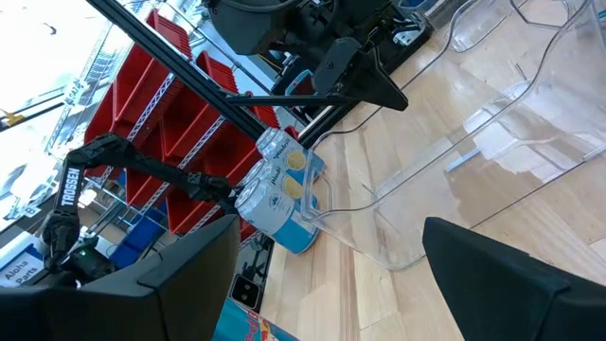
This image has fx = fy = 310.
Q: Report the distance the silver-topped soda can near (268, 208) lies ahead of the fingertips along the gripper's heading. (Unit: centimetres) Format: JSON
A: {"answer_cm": 28.6}
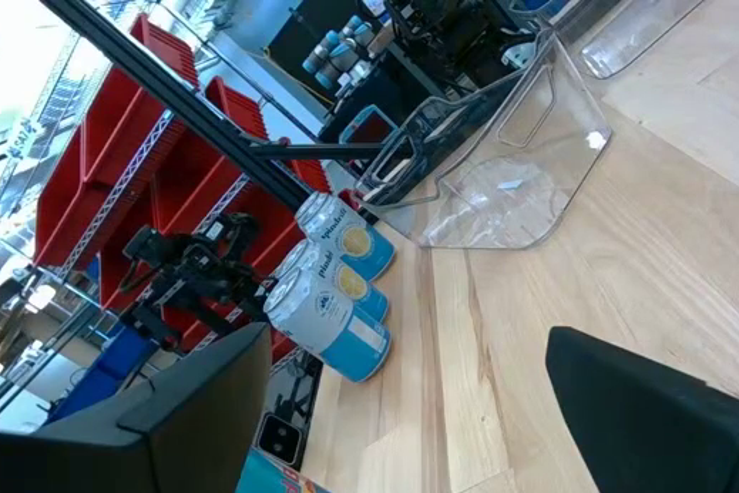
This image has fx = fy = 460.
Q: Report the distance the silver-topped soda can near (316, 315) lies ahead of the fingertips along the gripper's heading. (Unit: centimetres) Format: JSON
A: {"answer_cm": 28.6}
